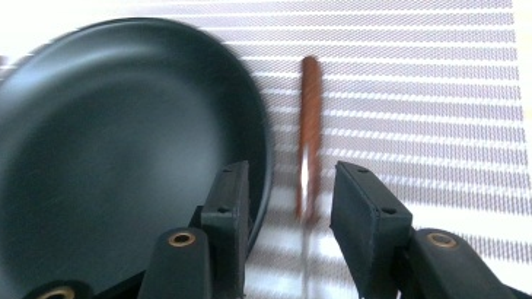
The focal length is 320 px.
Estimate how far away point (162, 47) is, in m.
0.202
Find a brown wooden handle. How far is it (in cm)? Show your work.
Location: (309, 167)
Edges: (306, 222), (313, 57)
Size in pixels = sqrt((313 - 306)^2 + (222 - 57)^2) = 165 px
True size ≈ 9.8 cm
Distance from the camera = focal length * true size / size in pixels = 320 * 9.8 / 165 = 19.0 cm
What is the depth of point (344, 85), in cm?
19.2
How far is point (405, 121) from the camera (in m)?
0.177
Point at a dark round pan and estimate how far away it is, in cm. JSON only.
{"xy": [102, 134], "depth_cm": 20.3}
